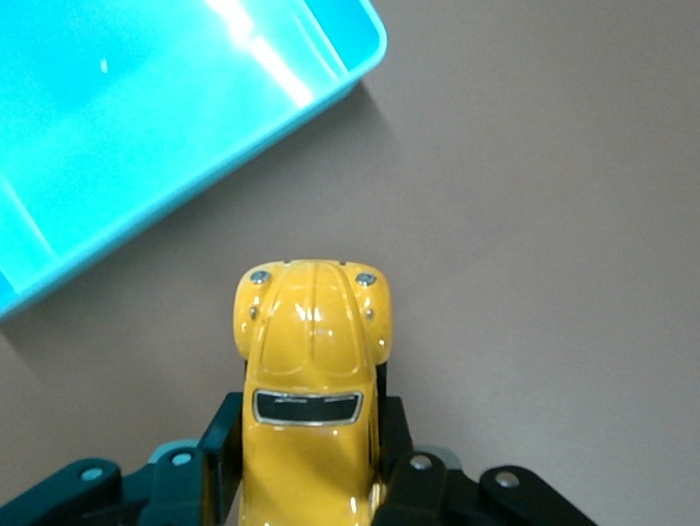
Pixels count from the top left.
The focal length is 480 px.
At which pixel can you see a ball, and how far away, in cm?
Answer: Not in view
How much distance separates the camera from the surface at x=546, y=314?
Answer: 38.7 cm
